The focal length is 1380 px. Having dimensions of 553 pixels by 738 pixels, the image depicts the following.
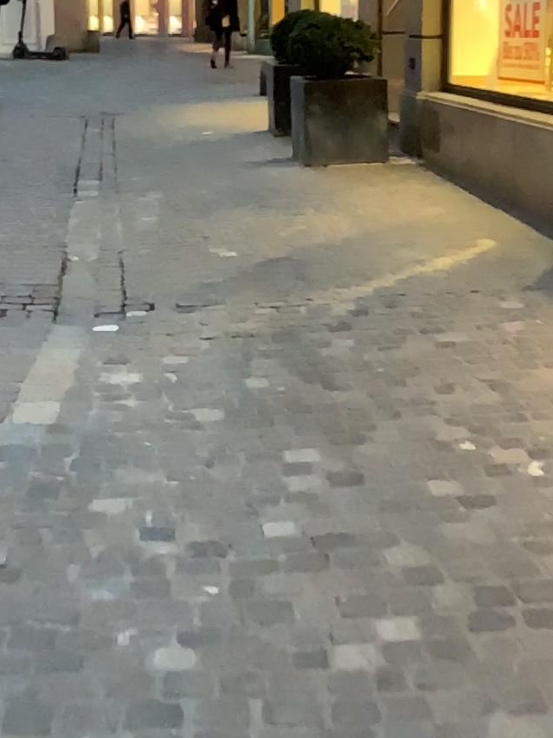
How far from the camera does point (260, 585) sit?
9.65 feet

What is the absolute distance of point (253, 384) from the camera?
434 centimetres

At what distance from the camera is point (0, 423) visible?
3.95 metres

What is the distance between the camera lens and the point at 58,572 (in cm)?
300

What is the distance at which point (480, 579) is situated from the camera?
296 cm

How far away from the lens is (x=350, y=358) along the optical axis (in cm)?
459

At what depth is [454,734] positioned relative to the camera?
238cm
